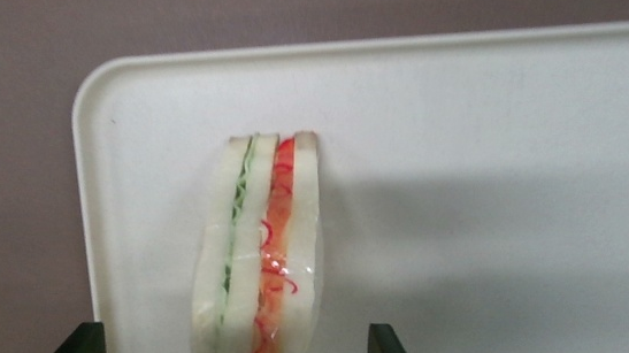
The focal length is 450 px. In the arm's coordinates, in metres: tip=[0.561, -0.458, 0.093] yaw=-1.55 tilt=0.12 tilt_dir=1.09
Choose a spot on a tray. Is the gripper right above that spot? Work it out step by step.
Tray: at (481, 151)
Going straight down, the gripper lands at: (240, 328)
Offset right in the picture ~ 0.112 m
Offset up in the picture ~ 0.062 m
Picture right, in the arm's axes = (cos(yaw), sin(yaw)) = (cos(-1.55), sin(-1.55)) = (0.021, -1.000)
Picture up, in the arm's axes = (-sin(yaw), cos(yaw)) = (1.000, 0.021)
Move = offset right * picture right + offset up * picture up = 0.112 * (0.021, -1.000) + 0.062 * (1.000, 0.021) = (0.064, -0.111) m
Goal = tip + move = (0.561, -0.458) + (0.064, -0.111) = (0.625, -0.569) m
Distance to move = sqrt(0.064**2 + (-0.111)**2) = 0.128 m
Lined up (within 0.02 m)? 0.128 >= 0.02, so no
